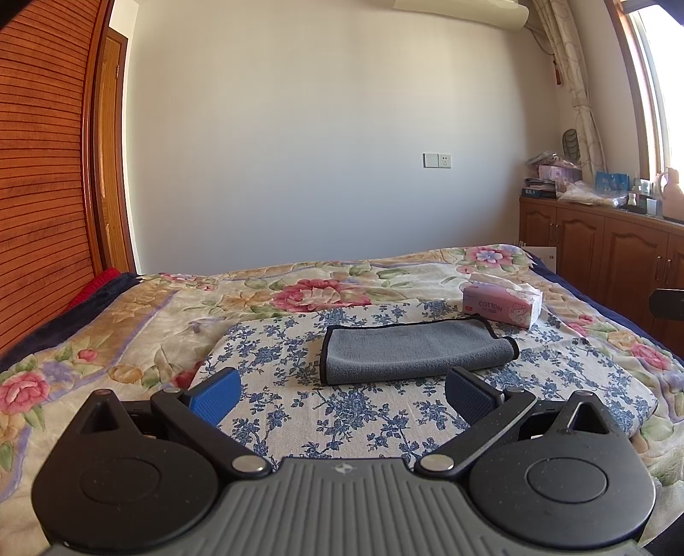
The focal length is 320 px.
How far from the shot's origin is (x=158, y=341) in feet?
1.97

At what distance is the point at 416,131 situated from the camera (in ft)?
5.43

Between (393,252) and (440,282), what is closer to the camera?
(440,282)

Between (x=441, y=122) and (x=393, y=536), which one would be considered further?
(x=441, y=122)

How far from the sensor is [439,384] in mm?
413

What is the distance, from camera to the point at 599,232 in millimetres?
1122

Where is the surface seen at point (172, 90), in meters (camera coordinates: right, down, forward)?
(-1.063, -1.264, 1.442)

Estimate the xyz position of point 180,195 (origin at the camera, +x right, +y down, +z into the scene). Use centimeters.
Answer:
(-99.9, -60.9, 167.8)

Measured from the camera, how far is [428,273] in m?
0.98

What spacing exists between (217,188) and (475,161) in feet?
5.13

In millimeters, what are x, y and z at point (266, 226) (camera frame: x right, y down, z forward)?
(-462, -406, 1789)

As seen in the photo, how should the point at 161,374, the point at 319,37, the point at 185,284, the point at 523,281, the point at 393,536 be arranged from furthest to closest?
the point at 319,37 → the point at 185,284 → the point at 523,281 → the point at 161,374 → the point at 393,536

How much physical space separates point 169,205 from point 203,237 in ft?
1.02

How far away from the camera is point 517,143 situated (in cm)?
168.3

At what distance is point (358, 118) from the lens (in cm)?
161.6

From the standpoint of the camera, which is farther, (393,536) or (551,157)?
(551,157)

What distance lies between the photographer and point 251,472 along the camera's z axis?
0.187 ft

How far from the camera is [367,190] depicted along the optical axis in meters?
1.76

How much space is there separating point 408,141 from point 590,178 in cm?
111.9

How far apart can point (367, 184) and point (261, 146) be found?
65.5 centimetres

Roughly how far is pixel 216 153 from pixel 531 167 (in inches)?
77.47

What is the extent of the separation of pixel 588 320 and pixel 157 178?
2165mm

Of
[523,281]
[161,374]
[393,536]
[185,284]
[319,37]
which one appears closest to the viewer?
[393,536]
